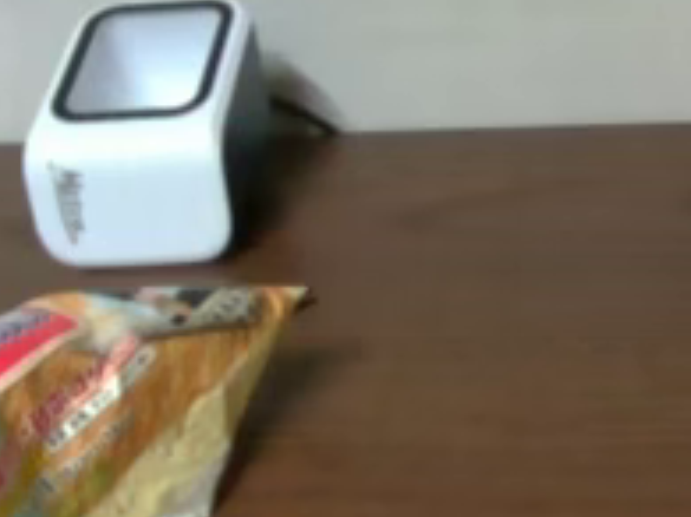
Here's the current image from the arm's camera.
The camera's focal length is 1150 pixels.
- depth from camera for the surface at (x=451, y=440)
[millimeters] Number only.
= 392
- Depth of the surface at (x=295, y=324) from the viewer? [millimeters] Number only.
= 480
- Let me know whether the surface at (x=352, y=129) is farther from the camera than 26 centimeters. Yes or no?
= Yes
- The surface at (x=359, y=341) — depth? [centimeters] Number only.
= 45.8
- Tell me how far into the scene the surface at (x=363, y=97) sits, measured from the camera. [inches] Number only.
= 25.1
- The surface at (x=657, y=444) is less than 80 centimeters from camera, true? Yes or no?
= Yes
